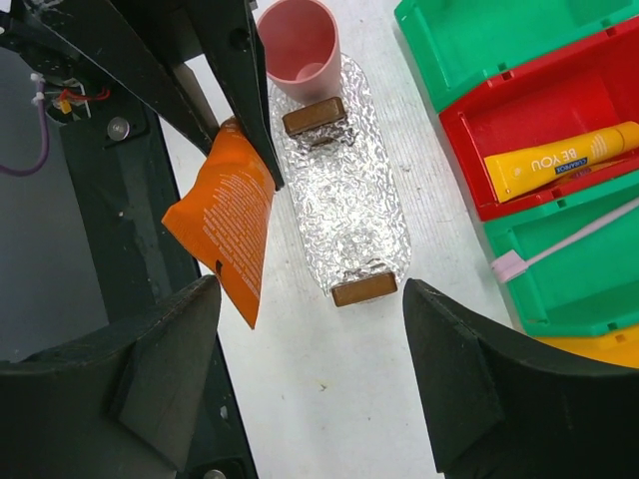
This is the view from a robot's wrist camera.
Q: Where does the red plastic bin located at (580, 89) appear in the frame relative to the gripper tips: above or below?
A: The red plastic bin located at (580, 89) appears above the gripper tips in the frame.
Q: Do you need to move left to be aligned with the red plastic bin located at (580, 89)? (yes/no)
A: no
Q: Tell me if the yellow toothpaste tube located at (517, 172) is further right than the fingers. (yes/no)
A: yes
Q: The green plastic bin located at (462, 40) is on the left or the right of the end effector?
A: Going by the photo, right.
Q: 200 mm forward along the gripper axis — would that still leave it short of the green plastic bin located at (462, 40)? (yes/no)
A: yes
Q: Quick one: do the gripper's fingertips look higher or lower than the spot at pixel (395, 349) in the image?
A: The gripper's fingertips are higher in the image.
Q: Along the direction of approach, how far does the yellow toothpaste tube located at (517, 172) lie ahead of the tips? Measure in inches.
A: The yellow toothpaste tube located at (517, 172) is 8.2 in ahead.
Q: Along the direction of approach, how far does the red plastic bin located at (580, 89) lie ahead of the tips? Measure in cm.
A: 29.5 cm from the fingertips.
